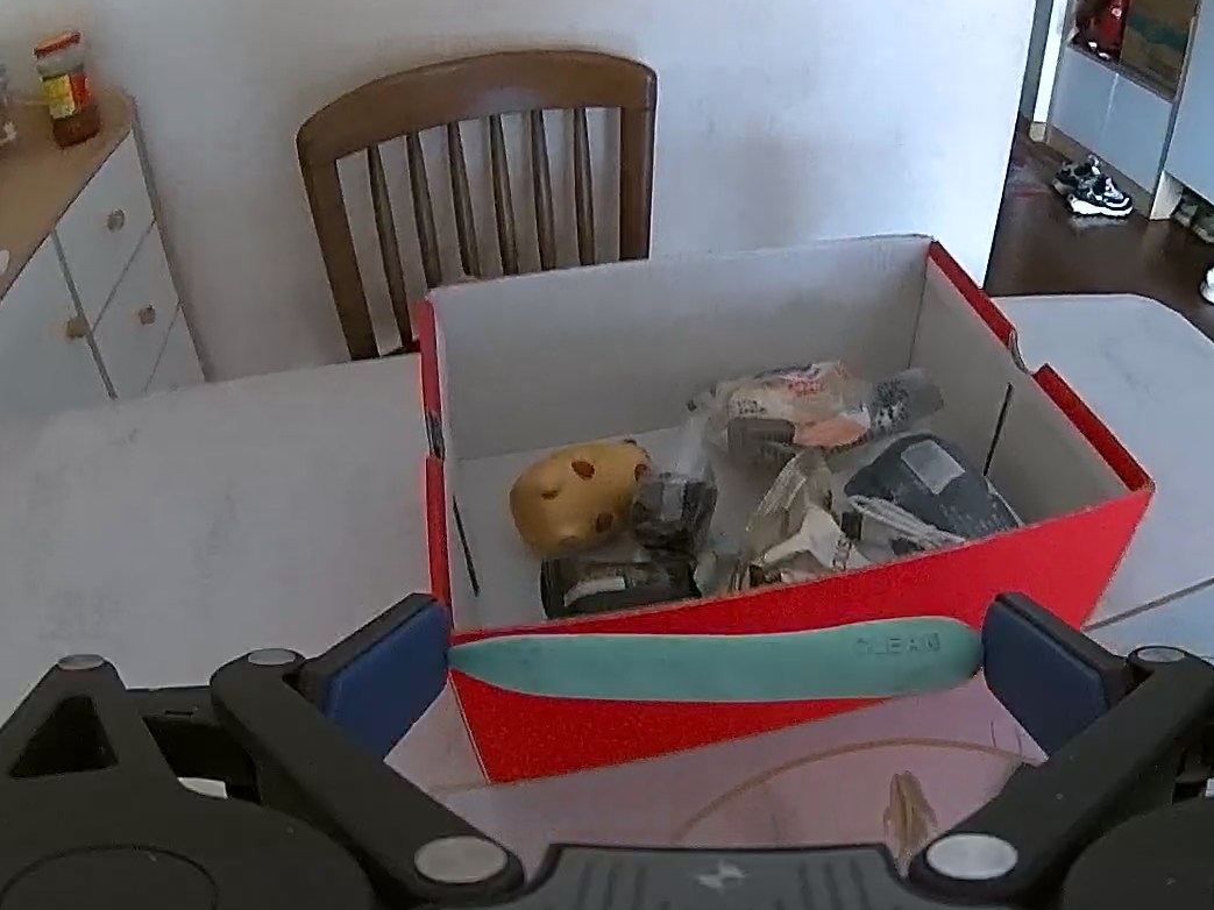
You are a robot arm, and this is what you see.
As the frame is displayed, does the wooden chair at (x=505, y=85) sit down or up from the red box at (x=1098, y=540)? Answer: up
If a person carried the yellow spotted toy at (x=575, y=493) to the wooden chair at (x=505, y=85), would they be moving it farther from the camera or closer to the camera? Answer: farther
If the robot picked up the dark pouch at (x=929, y=499), which horizontal direction would it need to carry it to reach the wooden chair at (x=505, y=85)? Answer: left
Is the dark pouch at (x=929, y=499) at a smaller or larger distance from the camera than the wooden chair at (x=505, y=85)? Say closer or farther. Answer: closer
What 3D move in camera directions (left/right, up/down, forward/back) takes the dark pouch at (x=929, y=499) to the position of the red box at (x=1098, y=540)? Answer: right: 5.4 centimeters, down: 1.0 centimeters, back: 7.3 centimeters
